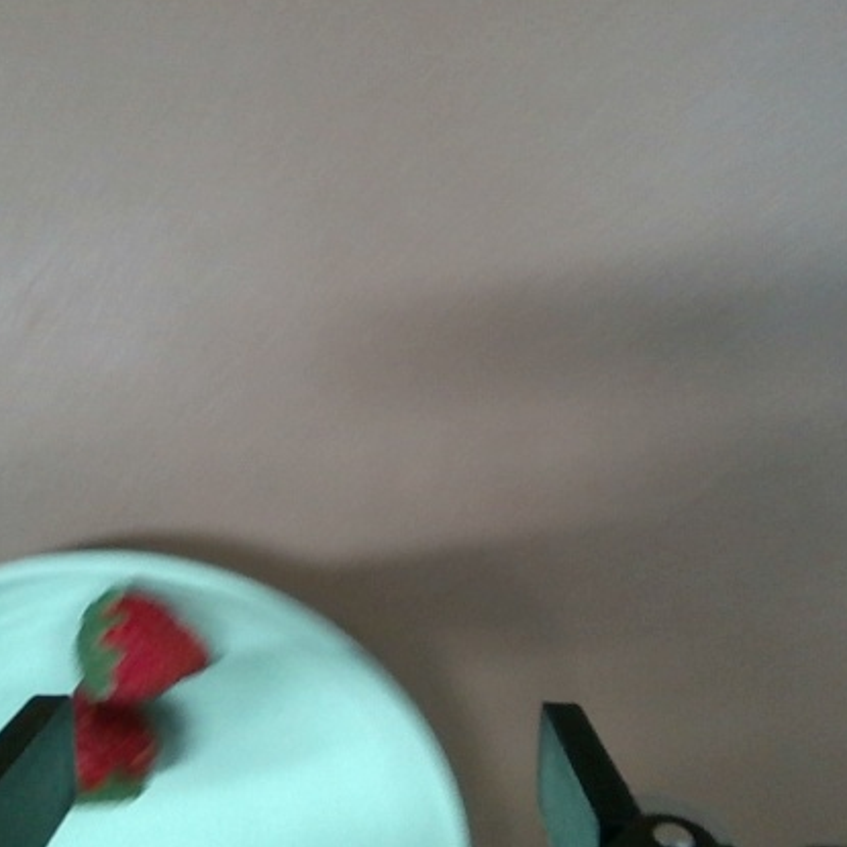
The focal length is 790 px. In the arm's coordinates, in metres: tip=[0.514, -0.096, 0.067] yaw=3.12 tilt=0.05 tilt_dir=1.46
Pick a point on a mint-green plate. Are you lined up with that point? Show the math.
Mint-green plate: at (299, 805)
Where the gripper would land: (321, 644)
Gap right in the picture ≈ -0.009 m
Gap up in the picture ≈ -0.056 m
Picture right, in the arm's axes = (cos(yaw), sin(yaw)) = (cos(3.12), sin(3.12)) = (-1.000, 0.022)
Picture up, in the arm's axes = (-sin(yaw), cos(yaw)) = (-0.022, -1.000)
Move = gap right · picture right + gap up · picture up = -0.009 · (-1.000, 0.022) + (-0.056) · (-0.022, -1.000) = (0.010, 0.056) m
Goal = tip + move = (0.514, -0.096) + (0.010, 0.056) = (0.524, -0.040) m
Distance to move = √(0.010² + 0.056²) = 0.057 m
Lined up (within 0.02 m)? 0.057 ≥ 0.02, so no
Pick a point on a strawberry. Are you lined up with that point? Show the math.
Strawberry: at (135, 652)
Where the gripper would land: (321, 644)
Gap right in the picture ≈ -0.049 m
Gap up in the picture ≈ 0.002 m
Picture right, in the arm's axes = (cos(yaw), sin(yaw)) = (cos(3.12), sin(3.12)) = (-1.000, 0.022)
Picture up, in the arm's axes = (-sin(yaw), cos(yaw)) = (-0.022, -1.000)
Move = gap right · picture right + gap up · picture up = -0.049 · (-1.000, 0.022) + 0.002 · (-0.022, -1.000) = (0.049, -0.003) m
Goal = tip + move = (0.514, -0.096) + (0.049, -0.003) = (0.563, -0.099) m
Distance to move = √(0.049² + (-0.003)²) = 0.049 m
Lined up (within 0.02 m)? 0.049 ≥ 0.02, so no
